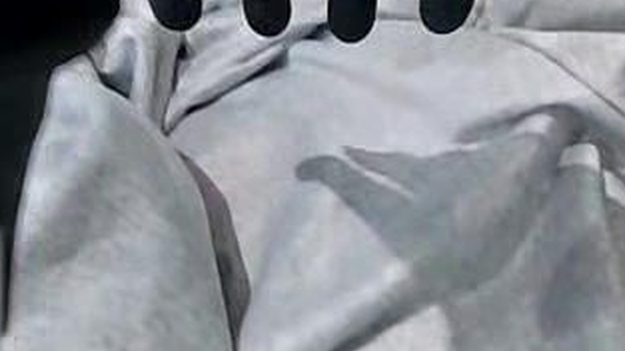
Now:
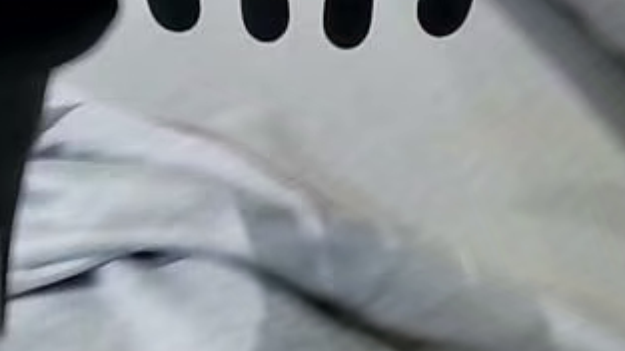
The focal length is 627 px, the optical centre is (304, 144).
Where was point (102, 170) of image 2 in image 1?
hidden
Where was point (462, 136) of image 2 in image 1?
out of view
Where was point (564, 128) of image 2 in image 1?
out of view
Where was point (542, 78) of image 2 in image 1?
out of view
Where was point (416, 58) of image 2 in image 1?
out of view
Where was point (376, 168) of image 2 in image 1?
out of view
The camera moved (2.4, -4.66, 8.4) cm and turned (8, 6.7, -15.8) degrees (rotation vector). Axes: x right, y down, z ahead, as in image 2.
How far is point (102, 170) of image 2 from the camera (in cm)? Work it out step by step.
In image 1: hidden, so can't triangulate
Depth ≈ 20.3 cm
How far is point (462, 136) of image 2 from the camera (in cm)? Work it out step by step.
In image 1: out of view, so can't triangulate
Depth ≈ 35.2 cm
